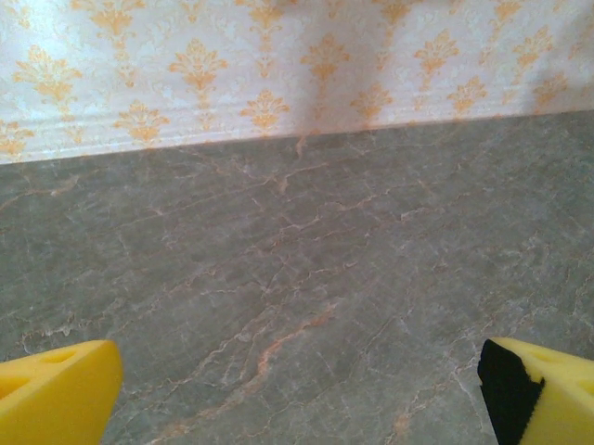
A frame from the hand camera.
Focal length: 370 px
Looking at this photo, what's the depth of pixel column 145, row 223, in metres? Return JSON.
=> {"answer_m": 0.371}
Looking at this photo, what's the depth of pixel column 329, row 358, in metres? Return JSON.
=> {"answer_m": 0.299}
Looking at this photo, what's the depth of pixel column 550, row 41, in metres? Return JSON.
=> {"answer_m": 0.473}
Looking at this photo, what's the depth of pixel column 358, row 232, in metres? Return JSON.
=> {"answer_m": 0.384}
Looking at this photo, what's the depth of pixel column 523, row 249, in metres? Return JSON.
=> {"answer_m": 0.385}
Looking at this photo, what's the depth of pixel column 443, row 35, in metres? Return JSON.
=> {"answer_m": 0.429}
